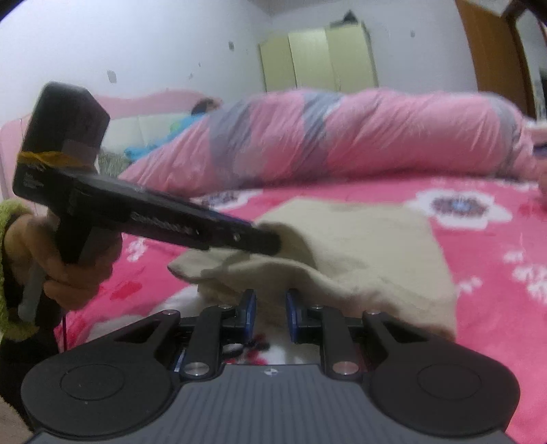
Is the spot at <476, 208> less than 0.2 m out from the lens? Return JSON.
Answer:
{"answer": false}
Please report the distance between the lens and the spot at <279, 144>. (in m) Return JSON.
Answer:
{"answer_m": 0.686}
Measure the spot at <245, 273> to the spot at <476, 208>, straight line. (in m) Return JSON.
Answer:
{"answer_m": 0.491}
